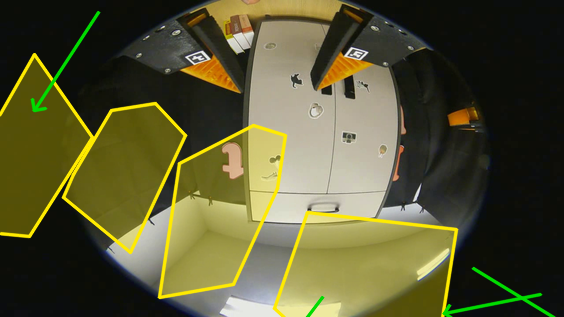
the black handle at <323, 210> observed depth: 17.4 inches
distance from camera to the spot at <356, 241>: 59.4 inches
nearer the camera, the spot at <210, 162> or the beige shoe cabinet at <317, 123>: The beige shoe cabinet at <317, 123>
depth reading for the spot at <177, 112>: 30.0 inches
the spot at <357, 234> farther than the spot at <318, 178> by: 42.3 inches
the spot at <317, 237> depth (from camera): 62.1 inches
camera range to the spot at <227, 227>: 68.9 inches
